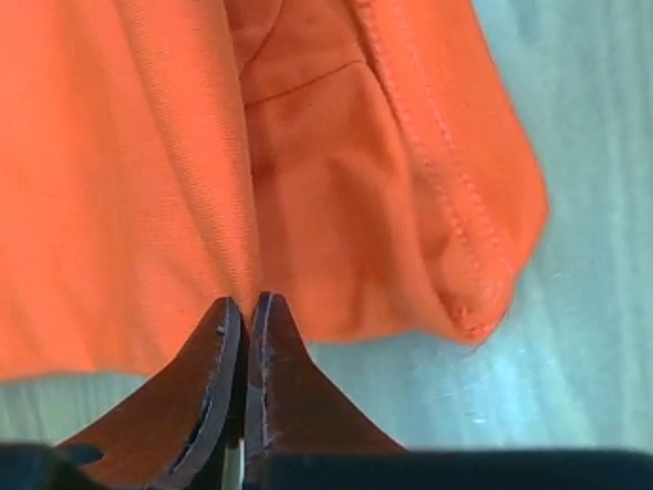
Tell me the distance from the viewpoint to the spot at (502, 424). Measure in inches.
Estimated at 9 inches.

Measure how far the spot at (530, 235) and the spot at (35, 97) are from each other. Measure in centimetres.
15 centimetres

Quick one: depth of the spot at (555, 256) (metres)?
Its depth is about 0.23 metres.

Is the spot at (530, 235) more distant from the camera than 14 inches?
Nope.

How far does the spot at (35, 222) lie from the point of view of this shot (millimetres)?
The depth is 217 millimetres.

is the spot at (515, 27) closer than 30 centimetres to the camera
Yep.

